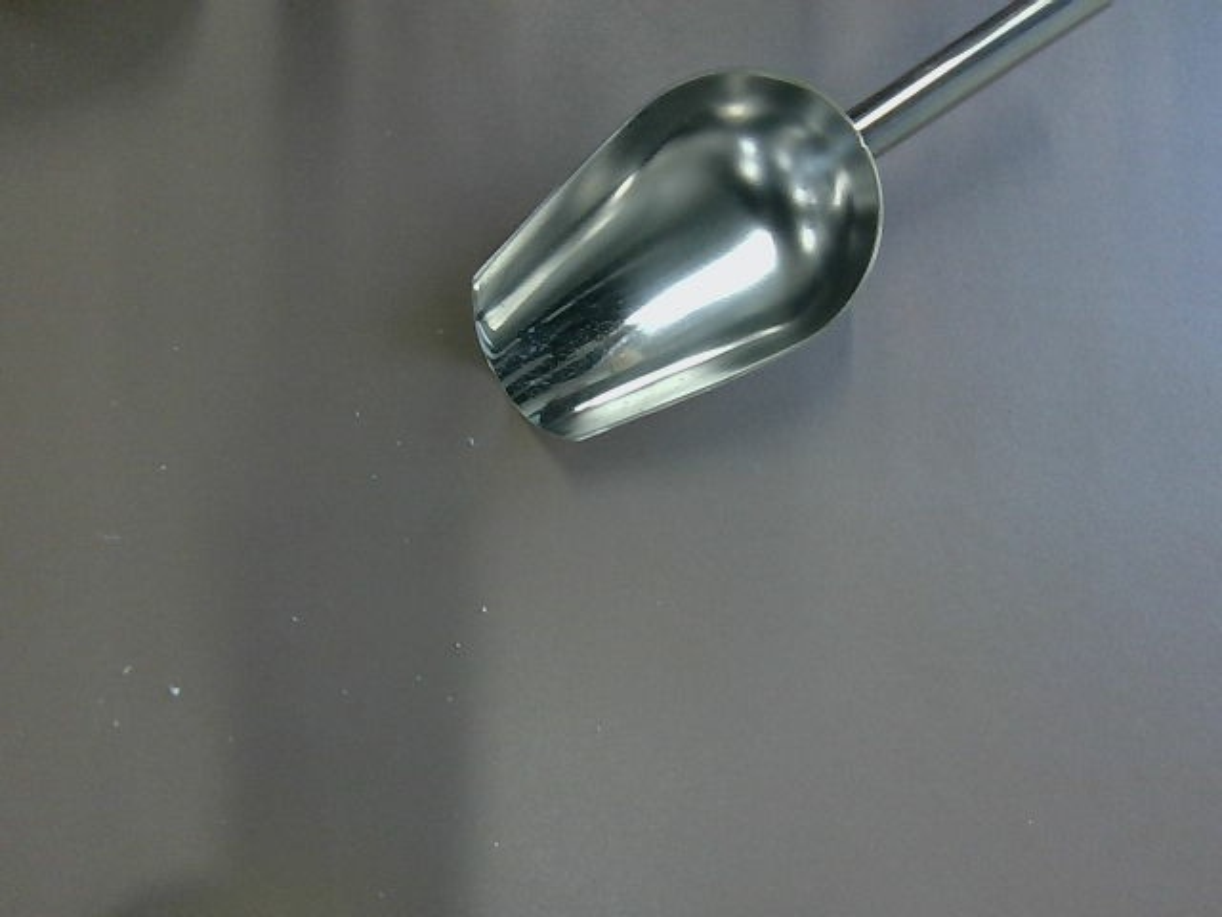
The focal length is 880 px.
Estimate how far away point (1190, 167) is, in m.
0.337
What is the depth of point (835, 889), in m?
0.328
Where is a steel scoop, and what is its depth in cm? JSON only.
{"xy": [715, 234], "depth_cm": 30.9}
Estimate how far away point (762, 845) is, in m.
0.328
